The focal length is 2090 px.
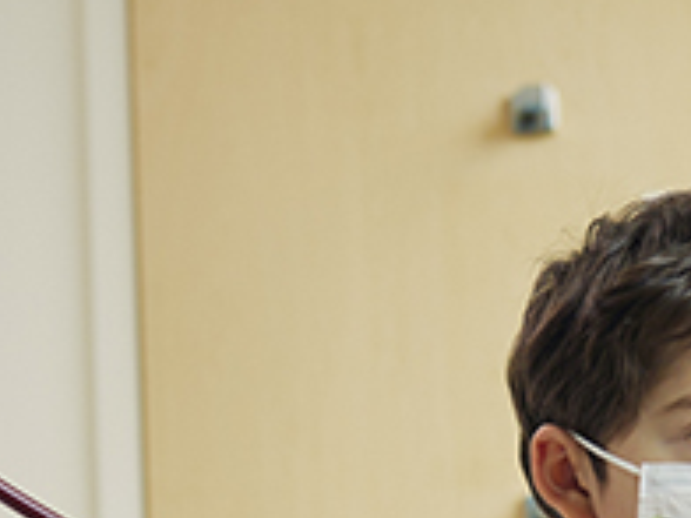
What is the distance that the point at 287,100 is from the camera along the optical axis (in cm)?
282

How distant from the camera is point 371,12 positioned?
2831 mm

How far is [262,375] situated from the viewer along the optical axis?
110 inches

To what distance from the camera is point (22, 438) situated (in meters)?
2.83

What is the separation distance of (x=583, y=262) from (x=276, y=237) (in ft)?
4.88

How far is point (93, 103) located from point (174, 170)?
0.14m

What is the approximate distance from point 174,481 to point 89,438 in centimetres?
13

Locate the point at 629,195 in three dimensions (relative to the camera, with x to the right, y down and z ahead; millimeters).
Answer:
(381, -85, 2787)

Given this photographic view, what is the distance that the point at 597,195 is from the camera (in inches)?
109

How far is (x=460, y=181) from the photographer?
9.18 feet

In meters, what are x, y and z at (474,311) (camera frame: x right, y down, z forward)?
(0.17, 0.07, 2.77)

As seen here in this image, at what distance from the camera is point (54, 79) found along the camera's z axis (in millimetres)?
2902

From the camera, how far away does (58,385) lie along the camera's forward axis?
2845 mm

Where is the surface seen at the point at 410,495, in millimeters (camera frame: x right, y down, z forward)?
(87, 312, 2753)

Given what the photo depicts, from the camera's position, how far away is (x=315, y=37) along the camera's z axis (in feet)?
9.29

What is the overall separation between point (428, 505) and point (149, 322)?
44 cm
